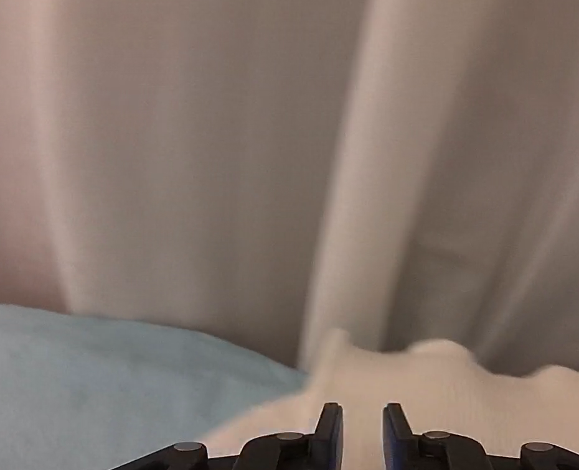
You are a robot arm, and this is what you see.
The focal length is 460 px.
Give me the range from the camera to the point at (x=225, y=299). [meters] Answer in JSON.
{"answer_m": 0.305}
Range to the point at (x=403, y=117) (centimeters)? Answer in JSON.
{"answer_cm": 22.2}
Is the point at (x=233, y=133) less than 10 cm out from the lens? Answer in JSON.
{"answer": false}
